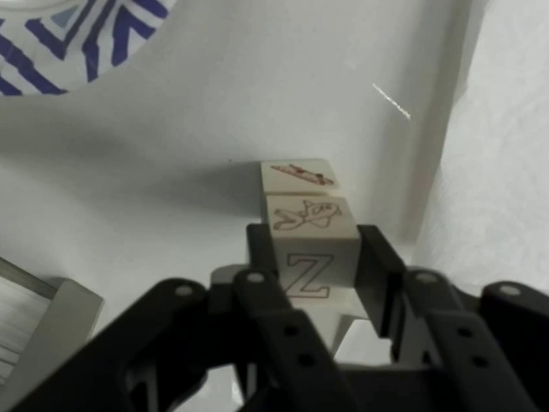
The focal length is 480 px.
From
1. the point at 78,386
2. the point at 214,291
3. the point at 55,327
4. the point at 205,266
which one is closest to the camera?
the point at 78,386

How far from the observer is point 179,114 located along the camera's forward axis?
20.2 centimetres

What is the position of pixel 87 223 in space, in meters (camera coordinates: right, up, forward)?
(-0.089, -0.008, 0.222)

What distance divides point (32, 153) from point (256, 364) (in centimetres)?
15.6

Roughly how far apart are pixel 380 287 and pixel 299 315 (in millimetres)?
47

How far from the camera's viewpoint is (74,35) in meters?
0.16

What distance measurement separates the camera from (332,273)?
0.16m

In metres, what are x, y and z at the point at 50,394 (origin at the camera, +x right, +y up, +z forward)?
(-0.040, -0.033, 0.082)

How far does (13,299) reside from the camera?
216 millimetres

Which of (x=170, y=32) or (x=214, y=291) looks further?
(x=170, y=32)

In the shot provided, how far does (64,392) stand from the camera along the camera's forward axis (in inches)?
3.25

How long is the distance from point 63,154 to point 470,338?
176 millimetres

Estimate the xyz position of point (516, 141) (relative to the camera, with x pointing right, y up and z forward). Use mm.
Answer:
(95, 25, 203)

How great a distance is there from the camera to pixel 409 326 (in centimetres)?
12.0

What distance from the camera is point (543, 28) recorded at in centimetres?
18.9

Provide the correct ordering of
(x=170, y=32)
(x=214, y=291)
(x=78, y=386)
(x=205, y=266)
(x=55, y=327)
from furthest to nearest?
(x=205, y=266)
(x=55, y=327)
(x=170, y=32)
(x=214, y=291)
(x=78, y=386)

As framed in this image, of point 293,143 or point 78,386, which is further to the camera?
point 293,143

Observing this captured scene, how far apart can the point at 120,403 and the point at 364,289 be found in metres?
0.09

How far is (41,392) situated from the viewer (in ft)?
0.27

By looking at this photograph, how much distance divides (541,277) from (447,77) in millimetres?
96

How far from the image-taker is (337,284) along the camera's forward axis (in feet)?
0.55

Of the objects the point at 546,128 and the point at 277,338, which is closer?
the point at 277,338

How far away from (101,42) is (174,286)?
8.7 centimetres
